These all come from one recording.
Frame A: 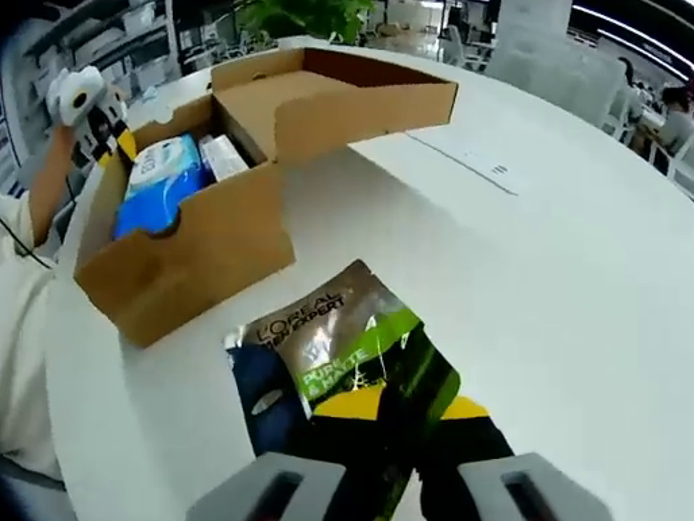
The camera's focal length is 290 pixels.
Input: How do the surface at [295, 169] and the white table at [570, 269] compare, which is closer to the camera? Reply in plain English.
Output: Checking the surface at [295, 169] against the white table at [570, 269], the one with less depth is the white table at [570, 269].
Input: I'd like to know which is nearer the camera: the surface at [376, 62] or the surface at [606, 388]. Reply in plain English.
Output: Of the surface at [376, 62] and the surface at [606, 388], the shallower in depth is the surface at [606, 388].
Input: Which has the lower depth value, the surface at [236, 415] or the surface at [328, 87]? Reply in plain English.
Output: When the surface at [236, 415] and the surface at [328, 87] are compared by distance to the camera, the closer is the surface at [236, 415].
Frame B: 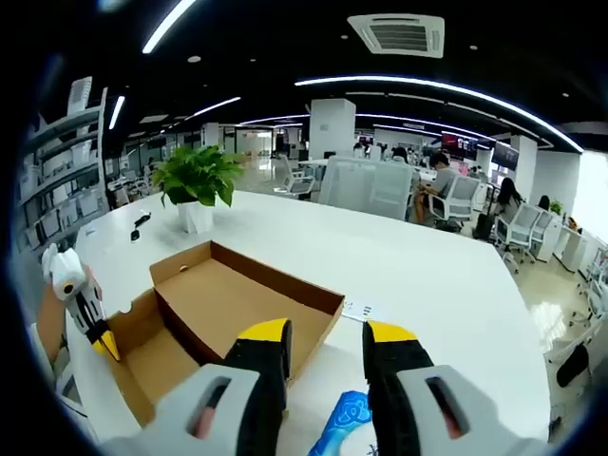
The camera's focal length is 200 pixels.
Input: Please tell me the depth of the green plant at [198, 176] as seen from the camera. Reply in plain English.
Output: The camera is separated from the green plant at [198, 176] by 22.1 inches.
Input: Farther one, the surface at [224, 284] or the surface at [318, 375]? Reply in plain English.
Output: Of the surface at [224, 284] and the surface at [318, 375], the one sitting further away is the surface at [224, 284].
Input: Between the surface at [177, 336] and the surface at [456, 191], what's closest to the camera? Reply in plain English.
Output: Of the surface at [177, 336] and the surface at [456, 191], the lower depth value goes to the surface at [177, 336].
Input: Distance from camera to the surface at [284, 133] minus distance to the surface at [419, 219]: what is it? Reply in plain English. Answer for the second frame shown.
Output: Measured from the camera, the surface at [284, 133] sits behind the surface at [419, 219] by 90.4 inches.
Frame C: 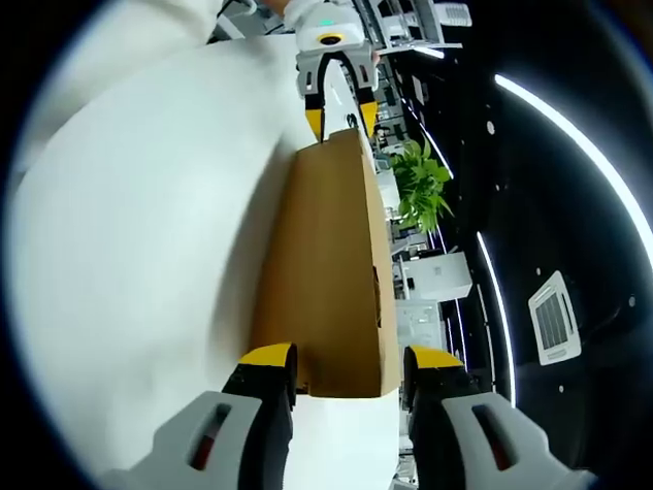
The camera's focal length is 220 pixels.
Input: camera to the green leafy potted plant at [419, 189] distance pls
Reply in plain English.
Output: The distance between the lens and the green leafy potted plant at [419, 189] is 27.7 inches.
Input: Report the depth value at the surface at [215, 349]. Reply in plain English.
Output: The surface at [215, 349] has a depth from the camera of 4.6 inches.
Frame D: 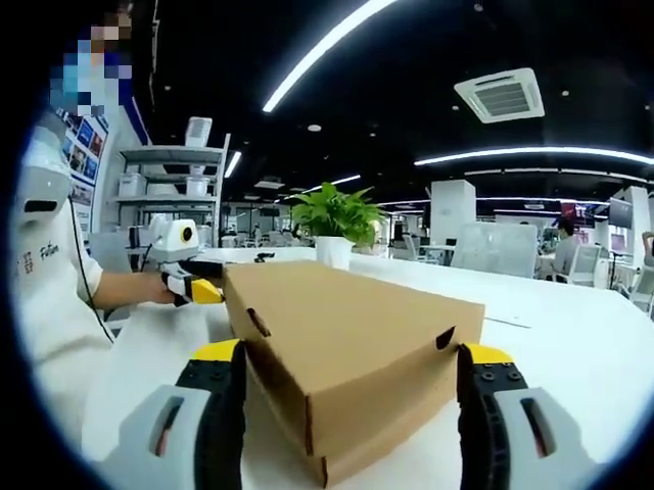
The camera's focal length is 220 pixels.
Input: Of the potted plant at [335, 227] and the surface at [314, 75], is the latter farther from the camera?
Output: Yep
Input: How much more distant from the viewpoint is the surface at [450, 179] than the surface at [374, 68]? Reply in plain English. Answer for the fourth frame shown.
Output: The range offset of the surface at [450, 179] beyond the surface at [374, 68] is 121.0 inches.
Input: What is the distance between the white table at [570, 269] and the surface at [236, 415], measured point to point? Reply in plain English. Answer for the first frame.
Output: The real-world distance between the white table at [570, 269] and the surface at [236, 415] is approximately 11.6 inches.
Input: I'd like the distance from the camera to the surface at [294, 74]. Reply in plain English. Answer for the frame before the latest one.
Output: From where the picture was taken, the surface at [294, 74] is about 13.4 inches away.
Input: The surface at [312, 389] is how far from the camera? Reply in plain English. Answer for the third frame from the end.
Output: From the lens, the surface at [312, 389] is about 8.8 inches away.
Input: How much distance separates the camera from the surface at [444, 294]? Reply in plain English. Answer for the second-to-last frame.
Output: Along the camera's viewing axis, the surface at [444, 294] is 185.3 inches out.
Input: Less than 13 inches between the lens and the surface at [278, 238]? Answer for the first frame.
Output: Yep
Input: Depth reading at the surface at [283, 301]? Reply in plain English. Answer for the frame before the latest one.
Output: The surface at [283, 301] has a depth from the camera of 6.1 inches.
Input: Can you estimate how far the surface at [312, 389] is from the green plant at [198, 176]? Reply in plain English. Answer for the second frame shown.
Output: The distance of the green plant at [198, 176] from the surface at [312, 389] is about 26.3 inches.
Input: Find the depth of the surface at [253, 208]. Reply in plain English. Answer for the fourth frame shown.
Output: Judging by eye, the surface at [253, 208] is 217.5 inches from the camera.
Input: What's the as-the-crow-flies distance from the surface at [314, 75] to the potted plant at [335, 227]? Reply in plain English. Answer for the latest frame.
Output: distance from the surface at [314, 75] to the potted plant at [335, 227] is roughly 84.6 inches
